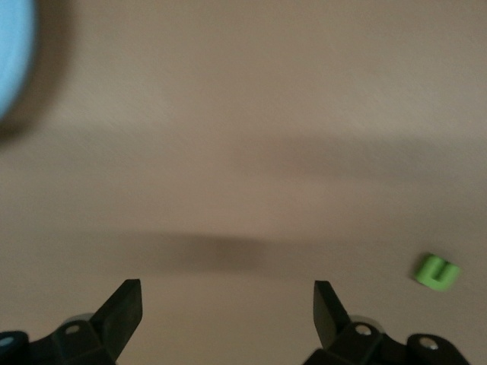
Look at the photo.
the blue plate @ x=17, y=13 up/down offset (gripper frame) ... 6.4 inches up
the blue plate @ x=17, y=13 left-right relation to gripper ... Left
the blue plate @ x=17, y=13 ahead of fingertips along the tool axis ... 1.0 inches
